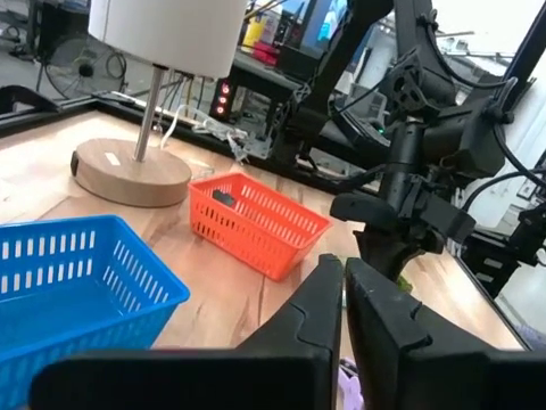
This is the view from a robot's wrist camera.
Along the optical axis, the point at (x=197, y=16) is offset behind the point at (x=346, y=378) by 77 millimeters.
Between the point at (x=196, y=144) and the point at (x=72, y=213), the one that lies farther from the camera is the point at (x=196, y=144).
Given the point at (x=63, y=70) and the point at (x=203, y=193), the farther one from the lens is the point at (x=63, y=70).
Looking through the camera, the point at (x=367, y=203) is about 361 millimeters away.
